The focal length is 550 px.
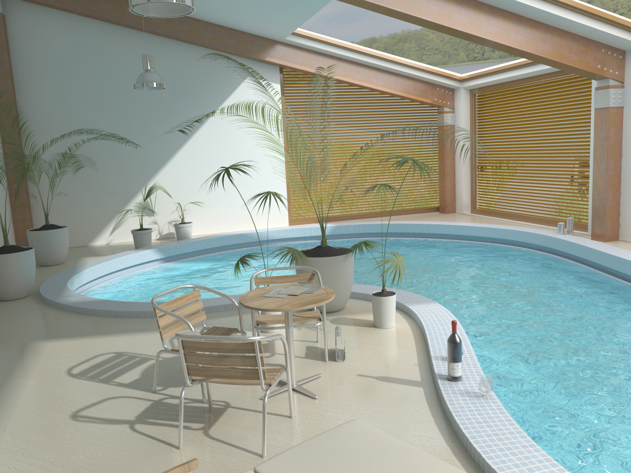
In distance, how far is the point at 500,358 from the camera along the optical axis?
5.13 metres

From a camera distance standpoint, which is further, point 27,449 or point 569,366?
point 569,366

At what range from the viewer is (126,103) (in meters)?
11.4

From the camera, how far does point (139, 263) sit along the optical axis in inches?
395

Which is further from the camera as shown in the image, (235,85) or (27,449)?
(235,85)

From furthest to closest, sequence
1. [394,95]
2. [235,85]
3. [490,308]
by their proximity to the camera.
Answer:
1. [394,95]
2. [235,85]
3. [490,308]

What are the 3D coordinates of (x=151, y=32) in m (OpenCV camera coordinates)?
(-3.40, -4.21, 11.30)

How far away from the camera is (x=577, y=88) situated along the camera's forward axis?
405 inches

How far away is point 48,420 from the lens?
12.5ft

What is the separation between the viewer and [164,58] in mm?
11552

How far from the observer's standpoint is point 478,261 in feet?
30.6

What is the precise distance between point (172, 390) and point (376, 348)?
1.76 metres

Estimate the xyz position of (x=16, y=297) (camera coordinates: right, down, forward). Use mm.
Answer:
(-3973, 806, 7257)

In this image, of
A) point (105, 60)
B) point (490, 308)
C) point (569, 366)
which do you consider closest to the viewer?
point (569, 366)

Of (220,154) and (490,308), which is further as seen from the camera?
(220,154)

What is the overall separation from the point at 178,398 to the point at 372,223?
28.2 feet

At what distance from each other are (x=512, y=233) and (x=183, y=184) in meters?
6.92

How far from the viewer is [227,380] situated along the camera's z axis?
11.3 feet

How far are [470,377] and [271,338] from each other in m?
1.60

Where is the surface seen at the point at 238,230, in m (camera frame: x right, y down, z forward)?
(-1.77, -0.15, 12.52)

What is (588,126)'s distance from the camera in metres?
10.2

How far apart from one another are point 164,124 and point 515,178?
7.82 meters

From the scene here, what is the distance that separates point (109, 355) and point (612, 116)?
27.0 feet
